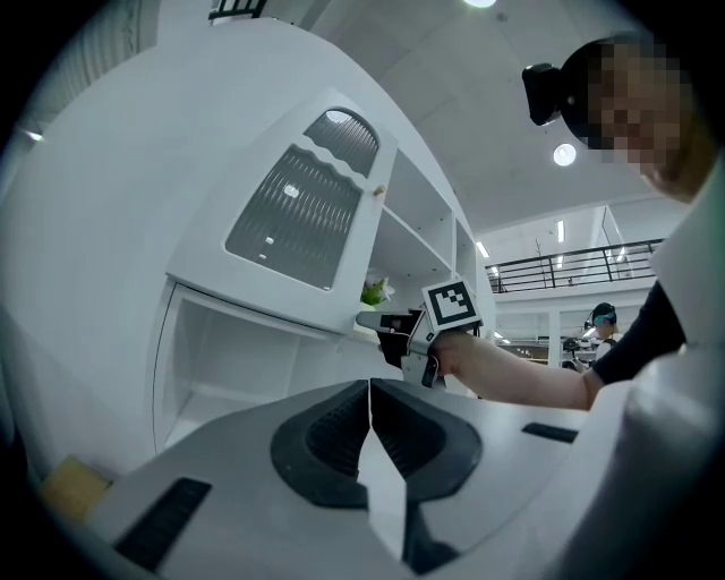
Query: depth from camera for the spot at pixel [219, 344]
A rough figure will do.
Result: 0.34m.
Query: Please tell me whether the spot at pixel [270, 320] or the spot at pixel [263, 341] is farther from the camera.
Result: The spot at pixel [263, 341].
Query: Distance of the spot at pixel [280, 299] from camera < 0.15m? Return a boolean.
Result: False
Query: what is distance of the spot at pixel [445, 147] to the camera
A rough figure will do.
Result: 2.71m.
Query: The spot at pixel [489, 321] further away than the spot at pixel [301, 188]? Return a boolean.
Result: True
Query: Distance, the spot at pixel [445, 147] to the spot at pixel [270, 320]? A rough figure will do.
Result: 4.28m.
